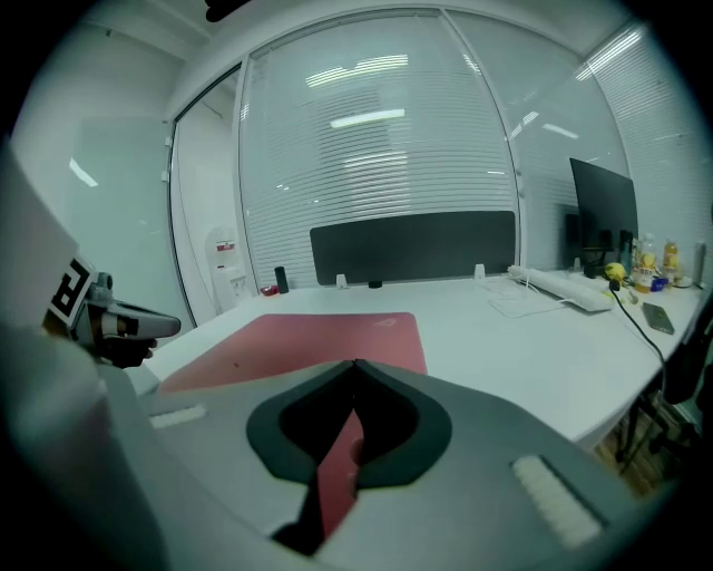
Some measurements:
### Tell me how far into the scene point <449, 302> sits, measured from the camera.
(A) 737 mm
(B) 405 mm
(C) 223 mm
B

### Tell me how far into the scene point <426, 279> sits, measured from the camera.
(A) 1231 mm
(B) 594 mm
(C) 5286 mm
(D) 2551 mm
B

### Tell me how far into the scene point <401, 133> sits, measured from the camera.
(A) 509 mm
(B) 251 mm
A

### Tell me how far into the scene point <232, 303> sits, measured from the camera.
(A) 2471 mm
(B) 1119 mm
(C) 1663 mm
C

### Tell me how far into the scene point <256, 282> sits, measured from the camera.
(A) 804 mm
(B) 397 mm
(C) 1144 mm
(D) 565 mm
A

